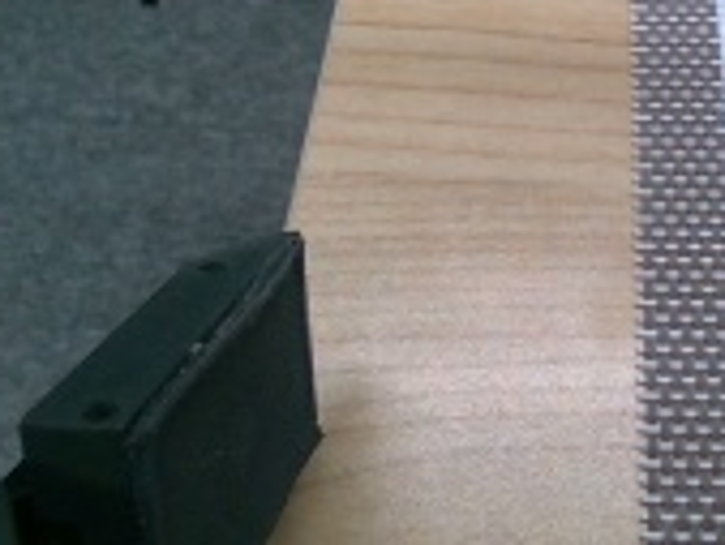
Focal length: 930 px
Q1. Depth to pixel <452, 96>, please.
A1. approximately 12.8 cm

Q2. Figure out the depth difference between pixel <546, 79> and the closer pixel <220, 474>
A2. approximately 5.0 cm

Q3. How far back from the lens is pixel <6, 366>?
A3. approximately 87.3 cm

